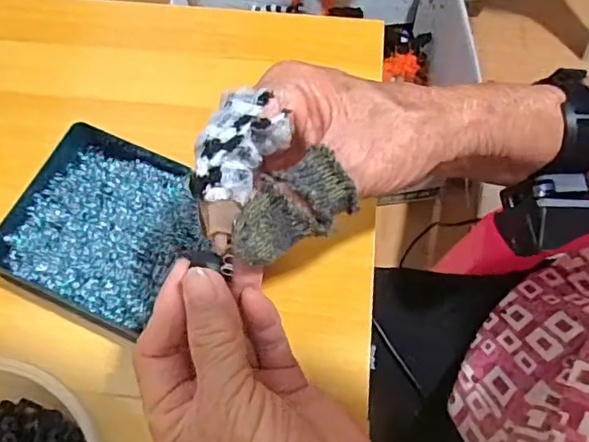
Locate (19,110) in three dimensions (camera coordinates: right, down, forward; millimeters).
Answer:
(-200, -80, 407)

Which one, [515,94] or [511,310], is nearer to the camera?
[515,94]

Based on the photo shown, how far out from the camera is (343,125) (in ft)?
0.77

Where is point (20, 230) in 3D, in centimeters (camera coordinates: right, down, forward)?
(-16.8, 0.6, 34.2)

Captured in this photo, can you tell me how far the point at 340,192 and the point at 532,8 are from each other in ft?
3.61

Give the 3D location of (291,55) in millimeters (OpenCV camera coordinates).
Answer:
(-2, -128, 430)

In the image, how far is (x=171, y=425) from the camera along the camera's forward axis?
0.23 metres

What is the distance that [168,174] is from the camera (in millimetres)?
363

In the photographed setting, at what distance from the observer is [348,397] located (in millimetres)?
326

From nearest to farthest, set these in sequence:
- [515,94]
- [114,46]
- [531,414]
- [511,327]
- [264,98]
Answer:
[264,98]
[515,94]
[531,414]
[511,327]
[114,46]

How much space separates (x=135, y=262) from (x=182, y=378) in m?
0.11

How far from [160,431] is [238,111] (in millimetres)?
138

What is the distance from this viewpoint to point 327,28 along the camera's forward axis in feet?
1.42

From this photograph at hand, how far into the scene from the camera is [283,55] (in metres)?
0.43

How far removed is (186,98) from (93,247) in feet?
0.43

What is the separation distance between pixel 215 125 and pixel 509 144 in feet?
0.49

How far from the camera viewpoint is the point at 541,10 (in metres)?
1.14

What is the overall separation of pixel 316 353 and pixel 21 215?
201 millimetres

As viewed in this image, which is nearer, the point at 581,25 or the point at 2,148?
the point at 2,148

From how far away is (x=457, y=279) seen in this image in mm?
448

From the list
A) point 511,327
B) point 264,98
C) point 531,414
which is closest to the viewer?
point 264,98

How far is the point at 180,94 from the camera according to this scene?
40.9 centimetres

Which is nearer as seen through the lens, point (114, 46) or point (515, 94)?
point (515, 94)
